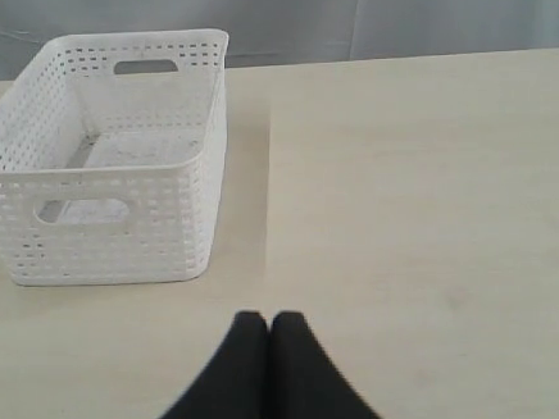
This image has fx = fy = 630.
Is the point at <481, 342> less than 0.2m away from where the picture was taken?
no
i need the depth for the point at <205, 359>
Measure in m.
around 0.349m
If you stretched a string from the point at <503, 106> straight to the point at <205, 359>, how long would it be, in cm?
around 37.3cm
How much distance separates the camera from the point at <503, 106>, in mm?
around 575mm
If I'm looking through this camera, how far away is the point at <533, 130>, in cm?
around 53.8cm
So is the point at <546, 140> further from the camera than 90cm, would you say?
no
